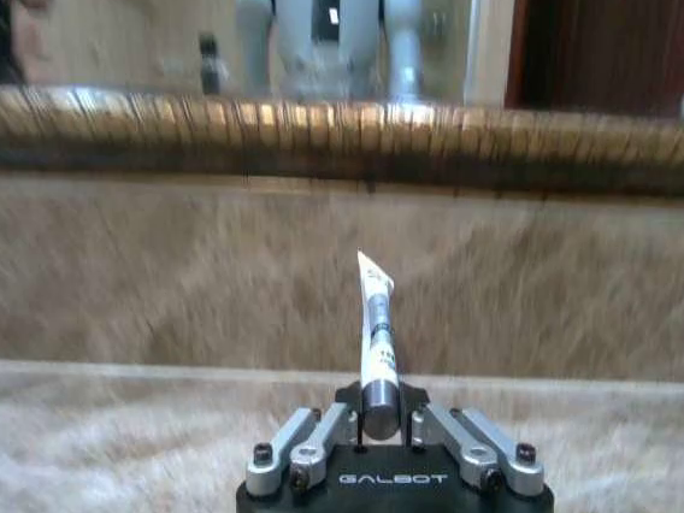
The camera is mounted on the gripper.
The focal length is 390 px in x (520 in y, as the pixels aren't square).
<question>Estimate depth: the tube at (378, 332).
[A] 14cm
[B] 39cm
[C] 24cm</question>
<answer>C</answer>
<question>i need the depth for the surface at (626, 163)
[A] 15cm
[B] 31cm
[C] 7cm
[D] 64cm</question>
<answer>B</answer>
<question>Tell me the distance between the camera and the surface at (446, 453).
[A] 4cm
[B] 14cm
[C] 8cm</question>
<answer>B</answer>
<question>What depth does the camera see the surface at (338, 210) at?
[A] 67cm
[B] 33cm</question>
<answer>B</answer>
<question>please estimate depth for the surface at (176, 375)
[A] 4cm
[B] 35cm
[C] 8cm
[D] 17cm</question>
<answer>B</answer>
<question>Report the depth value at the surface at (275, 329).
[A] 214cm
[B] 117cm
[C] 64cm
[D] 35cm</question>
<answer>D</answer>
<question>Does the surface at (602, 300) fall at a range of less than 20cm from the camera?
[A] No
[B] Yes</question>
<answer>A</answer>
